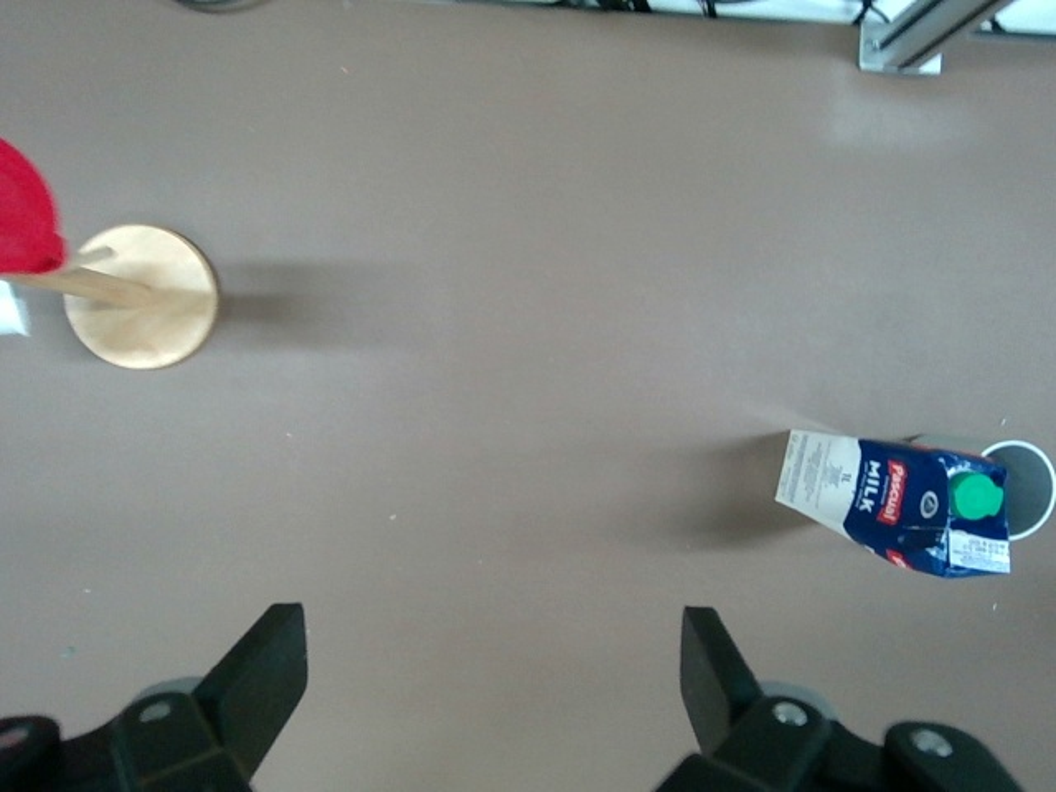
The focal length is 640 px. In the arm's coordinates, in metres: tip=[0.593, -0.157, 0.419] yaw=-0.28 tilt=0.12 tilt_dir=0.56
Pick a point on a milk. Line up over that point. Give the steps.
Milk: at (898, 502)
Going straight down, the gripper lands at: (487, 471)
Offset right in the picture ~ 0.287 m
Offset up in the picture ~ -0.013 m
Picture right, in the arm's axes = (cos(yaw), sin(yaw)) = (cos(-0.28), sin(-0.28)) = (0.961, -0.276)
Picture up, in the arm's axes = (-sin(yaw), cos(yaw)) = (0.276, 0.961)
Move = offset right * picture right + offset up * picture up = 0.287 * (0.961, -0.276) + (-0.013) * (0.276, 0.961) = (0.272, -0.092) m
New position = tip + move = (0.593, -0.157) + (0.272, -0.092) = (0.865, -0.249) m
Length of the move = sqrt(0.272**2 + (-0.092)**2) = 0.287 m
Already lined up (within 0.02 m)? 0.287 >= 0.02, so no
